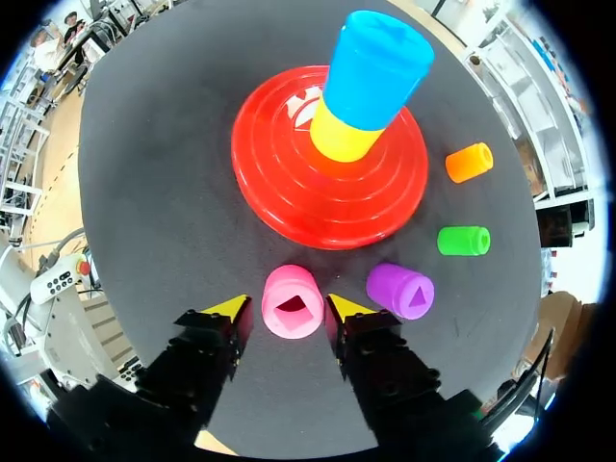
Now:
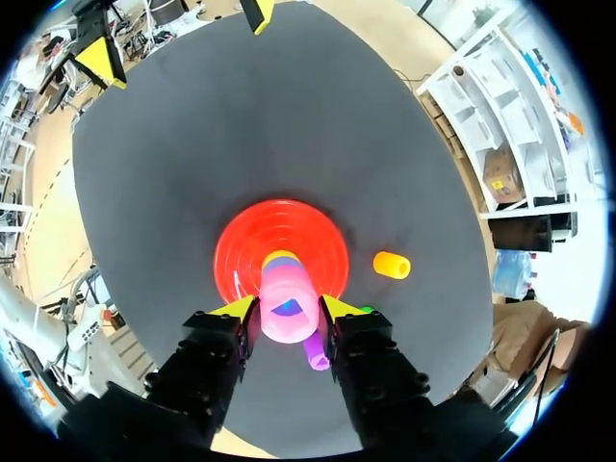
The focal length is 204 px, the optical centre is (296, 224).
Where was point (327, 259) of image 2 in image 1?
[399, 129]
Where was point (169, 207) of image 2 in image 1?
[186, 87]
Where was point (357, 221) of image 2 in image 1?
[419, 114]
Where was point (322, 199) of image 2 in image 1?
hidden
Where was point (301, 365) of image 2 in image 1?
hidden
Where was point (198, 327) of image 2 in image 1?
on the gripper
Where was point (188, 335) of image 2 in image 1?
on the gripper
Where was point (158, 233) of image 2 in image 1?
[163, 115]
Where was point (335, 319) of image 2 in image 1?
on the gripper
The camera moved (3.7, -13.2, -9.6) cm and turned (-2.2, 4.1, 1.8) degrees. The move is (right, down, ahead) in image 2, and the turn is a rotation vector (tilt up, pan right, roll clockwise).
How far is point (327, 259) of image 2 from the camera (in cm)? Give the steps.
In image 1: (399, 129)
Lens distortion: too large to triangulate
Depth by eye ~ 24.3 cm
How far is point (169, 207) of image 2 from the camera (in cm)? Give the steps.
In image 1: (186, 87)
Lens distortion: too large to triangulate
Depth by eye ~ 24.5 cm
